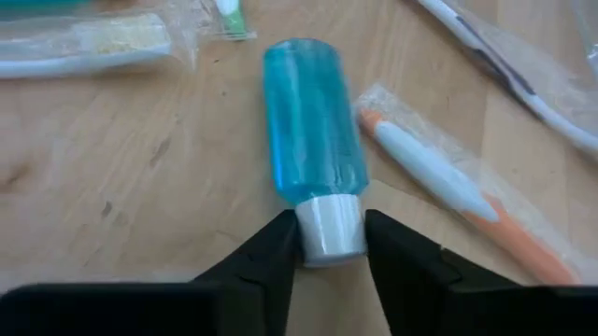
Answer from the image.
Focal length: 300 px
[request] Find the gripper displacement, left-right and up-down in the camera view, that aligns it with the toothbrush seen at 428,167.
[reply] Right: 4.6 centimeters, up: 1.0 centimeters.
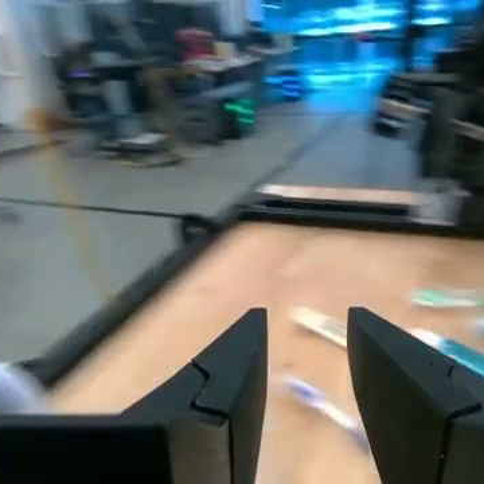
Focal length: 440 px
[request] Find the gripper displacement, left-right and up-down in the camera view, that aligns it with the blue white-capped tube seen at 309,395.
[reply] Right: 2.8 centimeters, down: 19.1 centimeters.
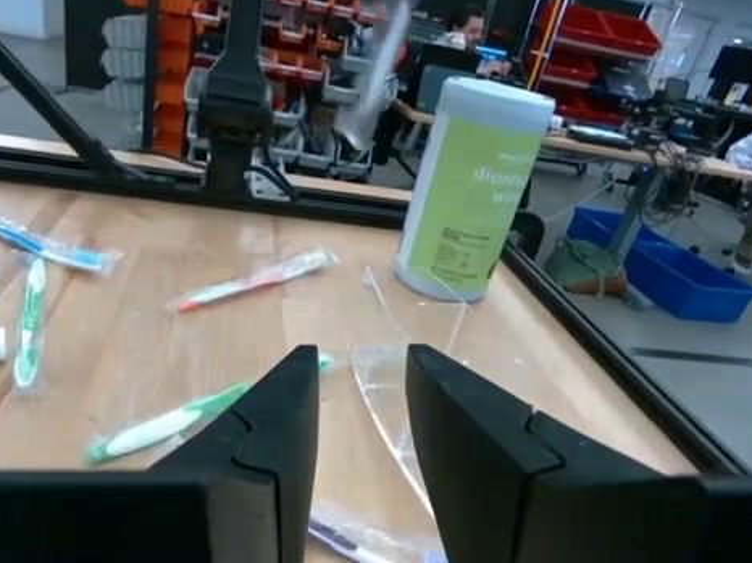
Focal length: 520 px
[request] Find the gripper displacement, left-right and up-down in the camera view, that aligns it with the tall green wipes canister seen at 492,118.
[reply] Right: 15.2 centimeters, up: 2.4 centimeters.
